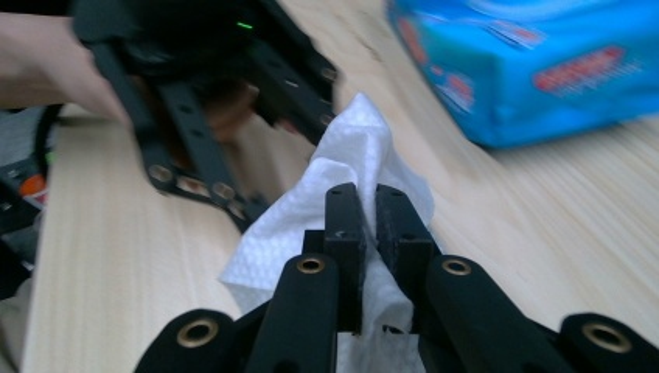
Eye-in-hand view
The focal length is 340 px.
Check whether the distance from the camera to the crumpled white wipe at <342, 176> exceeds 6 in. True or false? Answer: False.
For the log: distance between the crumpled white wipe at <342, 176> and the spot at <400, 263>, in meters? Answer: Around 0.045 m.
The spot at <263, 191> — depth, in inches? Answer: Around 8.4 in.
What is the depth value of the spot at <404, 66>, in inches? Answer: Around 11.1 in.
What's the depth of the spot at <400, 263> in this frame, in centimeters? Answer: Around 7.4 cm.
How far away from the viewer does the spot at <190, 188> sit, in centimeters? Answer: Around 12.8 cm.
